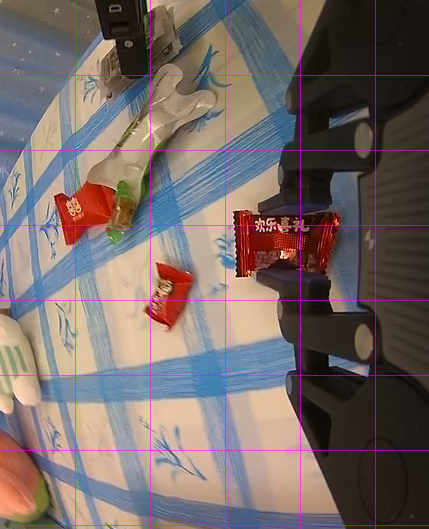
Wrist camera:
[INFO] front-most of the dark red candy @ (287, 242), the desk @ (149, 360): The dark red candy
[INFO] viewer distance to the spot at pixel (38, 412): 15 in
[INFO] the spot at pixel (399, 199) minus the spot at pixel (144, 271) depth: -8 in
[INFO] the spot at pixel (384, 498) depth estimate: 2 in
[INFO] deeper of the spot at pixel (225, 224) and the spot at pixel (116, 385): The spot at pixel (116, 385)
